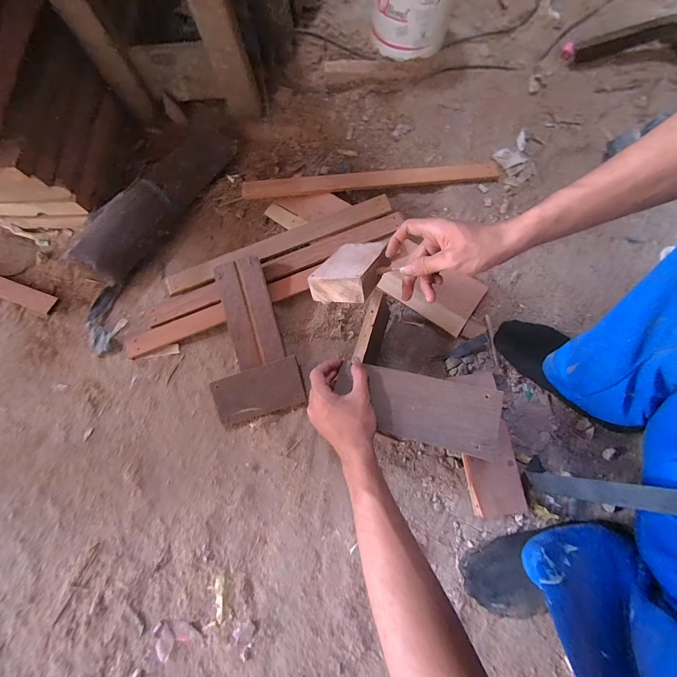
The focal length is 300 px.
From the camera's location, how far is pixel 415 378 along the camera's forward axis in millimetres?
399

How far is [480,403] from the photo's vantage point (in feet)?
1.211

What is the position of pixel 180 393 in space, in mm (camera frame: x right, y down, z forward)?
(-275, 96, 524)

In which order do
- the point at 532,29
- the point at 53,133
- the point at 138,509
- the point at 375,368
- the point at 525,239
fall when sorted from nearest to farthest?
the point at 525,239 < the point at 375,368 < the point at 138,509 < the point at 53,133 < the point at 532,29

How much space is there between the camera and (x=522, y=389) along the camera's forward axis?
1.708ft

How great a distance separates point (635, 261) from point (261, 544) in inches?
33.38

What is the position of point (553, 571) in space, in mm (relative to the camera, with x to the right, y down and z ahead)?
(255, 277, 359)

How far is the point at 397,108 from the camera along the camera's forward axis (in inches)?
26.92

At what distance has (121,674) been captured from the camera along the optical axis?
1.401ft

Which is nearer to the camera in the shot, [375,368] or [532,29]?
[375,368]

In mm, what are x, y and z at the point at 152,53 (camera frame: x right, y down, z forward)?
(-361, -553, 585)

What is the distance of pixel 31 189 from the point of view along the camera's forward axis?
0.519 meters

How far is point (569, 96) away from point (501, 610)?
3.388 ft

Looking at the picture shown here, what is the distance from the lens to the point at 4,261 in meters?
0.603

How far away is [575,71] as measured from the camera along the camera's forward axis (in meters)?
0.721

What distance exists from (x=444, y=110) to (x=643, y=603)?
86.1cm

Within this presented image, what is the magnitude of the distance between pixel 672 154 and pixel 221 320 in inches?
23.60

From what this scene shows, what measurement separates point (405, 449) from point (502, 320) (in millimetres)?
292

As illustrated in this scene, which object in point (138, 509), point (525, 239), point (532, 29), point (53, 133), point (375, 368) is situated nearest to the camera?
point (525, 239)

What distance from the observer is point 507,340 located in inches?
21.11

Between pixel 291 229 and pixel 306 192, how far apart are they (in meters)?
0.084

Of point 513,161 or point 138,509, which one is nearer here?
point 138,509

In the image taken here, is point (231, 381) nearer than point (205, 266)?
Yes
